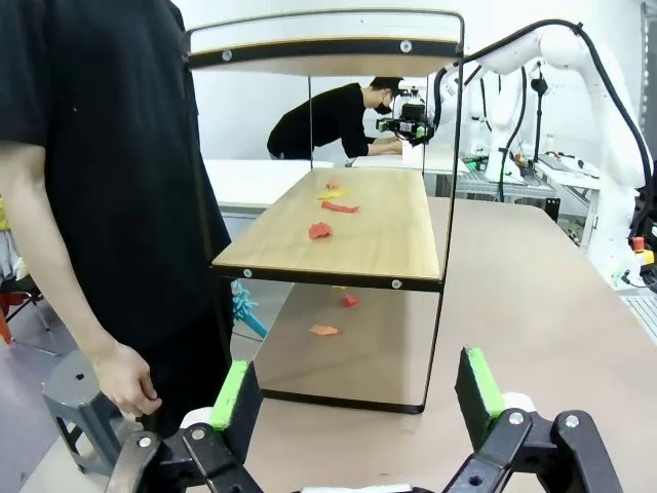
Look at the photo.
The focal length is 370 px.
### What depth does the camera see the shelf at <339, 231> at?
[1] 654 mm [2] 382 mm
[2] 382 mm

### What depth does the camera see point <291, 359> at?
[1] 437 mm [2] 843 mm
[1] 437 mm

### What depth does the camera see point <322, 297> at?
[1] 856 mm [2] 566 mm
[2] 566 mm

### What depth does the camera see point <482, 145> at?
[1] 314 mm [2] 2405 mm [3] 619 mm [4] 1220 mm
[2] 2405 mm

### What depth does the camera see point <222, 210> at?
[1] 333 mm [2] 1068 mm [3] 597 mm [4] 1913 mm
[2] 1068 mm

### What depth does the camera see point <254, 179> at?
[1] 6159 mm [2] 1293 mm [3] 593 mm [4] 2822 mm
[2] 1293 mm

